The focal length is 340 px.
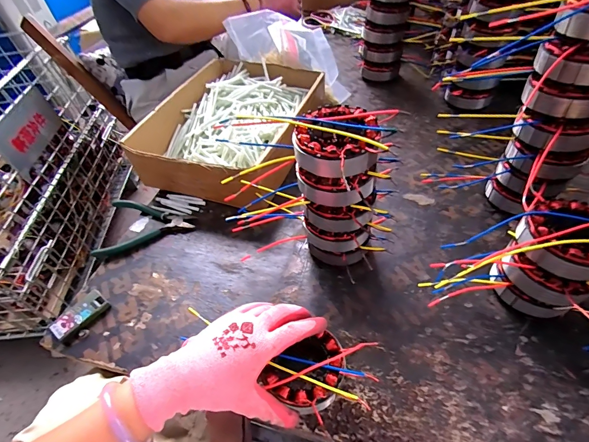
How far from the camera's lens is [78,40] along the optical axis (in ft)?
4.56

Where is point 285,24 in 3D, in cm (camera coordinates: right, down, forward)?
(-1.6, -36.3, 64.2)

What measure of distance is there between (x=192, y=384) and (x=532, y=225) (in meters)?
0.36

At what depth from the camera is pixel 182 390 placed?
0.27 meters

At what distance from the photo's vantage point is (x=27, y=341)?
955mm

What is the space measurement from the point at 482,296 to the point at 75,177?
1138 millimetres

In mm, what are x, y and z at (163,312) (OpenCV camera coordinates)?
(-167, 118, 425)

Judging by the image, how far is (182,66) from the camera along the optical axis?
936 millimetres

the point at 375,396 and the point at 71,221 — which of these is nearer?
the point at 375,396

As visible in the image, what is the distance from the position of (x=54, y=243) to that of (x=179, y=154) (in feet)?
2.03

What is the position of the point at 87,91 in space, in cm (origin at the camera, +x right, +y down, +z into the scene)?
(-66.4, -41.3, 110.0)

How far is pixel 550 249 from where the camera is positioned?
1.058 ft

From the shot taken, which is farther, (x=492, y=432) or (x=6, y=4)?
(x=6, y=4)

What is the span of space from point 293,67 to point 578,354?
0.63m

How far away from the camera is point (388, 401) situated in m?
0.34

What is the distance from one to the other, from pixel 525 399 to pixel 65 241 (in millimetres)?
1139

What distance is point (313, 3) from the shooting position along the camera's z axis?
3.598ft

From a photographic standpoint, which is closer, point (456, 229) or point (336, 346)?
point (336, 346)

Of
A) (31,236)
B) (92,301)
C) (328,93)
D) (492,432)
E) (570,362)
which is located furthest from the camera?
(31,236)

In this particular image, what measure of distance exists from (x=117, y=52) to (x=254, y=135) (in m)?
0.65

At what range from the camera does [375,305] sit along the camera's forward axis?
417 millimetres

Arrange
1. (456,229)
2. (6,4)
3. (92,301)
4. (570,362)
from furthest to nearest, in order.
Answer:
(6,4), (456,229), (92,301), (570,362)

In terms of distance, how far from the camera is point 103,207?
1170 mm
